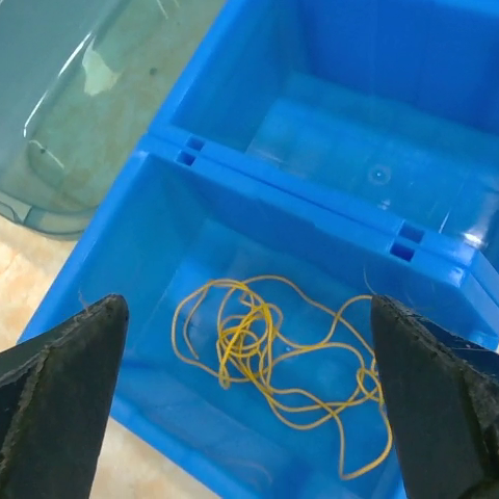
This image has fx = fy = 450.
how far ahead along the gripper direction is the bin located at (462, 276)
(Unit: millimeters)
It's 47 mm.
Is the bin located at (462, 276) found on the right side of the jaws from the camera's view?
yes
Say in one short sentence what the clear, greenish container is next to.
The clear, greenish container is next to the blue plastic bins.
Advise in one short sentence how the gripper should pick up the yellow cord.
Pinch the bunched-up part of the cord and lift slowly so that the loose loops don't snag.
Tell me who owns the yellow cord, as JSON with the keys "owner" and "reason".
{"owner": null, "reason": "The photo can't show who owns the cord."}
